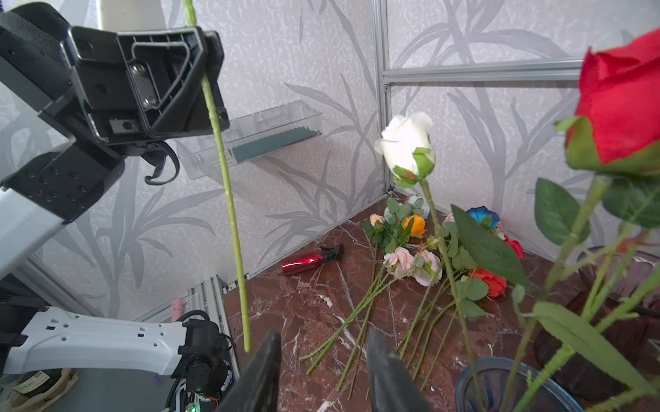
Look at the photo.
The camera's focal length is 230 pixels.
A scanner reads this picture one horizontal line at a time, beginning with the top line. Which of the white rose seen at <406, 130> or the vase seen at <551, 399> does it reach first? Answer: the white rose
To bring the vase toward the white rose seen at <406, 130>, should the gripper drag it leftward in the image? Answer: yes
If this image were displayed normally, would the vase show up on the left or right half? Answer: right
